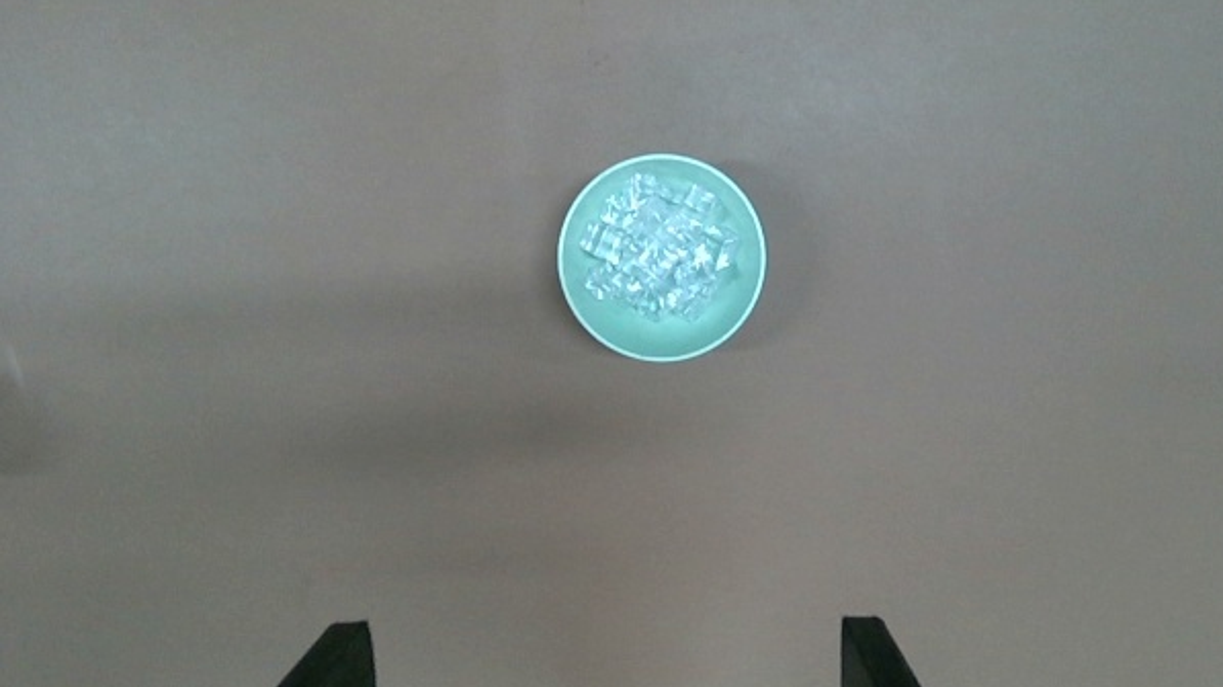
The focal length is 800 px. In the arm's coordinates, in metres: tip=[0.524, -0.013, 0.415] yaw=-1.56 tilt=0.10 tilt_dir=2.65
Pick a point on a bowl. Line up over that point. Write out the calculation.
Bowl: pixel (584, 306)
Spot straight below the gripper: (666, 313)
Offset right in the picture ≈ -0.054 m
Offset up in the picture ≈ 0.009 m
Picture right, in the arm's axes = (cos(yaw), sin(yaw)) = (cos(-1.56), sin(-1.56)) = (0.011, -1.000)
Picture up, in the arm's axes = (-sin(yaw), cos(yaw)) = (1.000, 0.011)
Move = offset right × picture right + offset up × picture up = -0.054 × (0.011, -1.000) + 0.009 × (1.000, 0.011) = (0.008, 0.054) m
Target = tip + move = (0.524, -0.013) + (0.008, 0.054) = (0.532, 0.041) m
Length of the move = √(0.008² + 0.054²) = 0.055 m
Lined up already (within 0.02 m)? 0.055 ≥ 0.02, so no
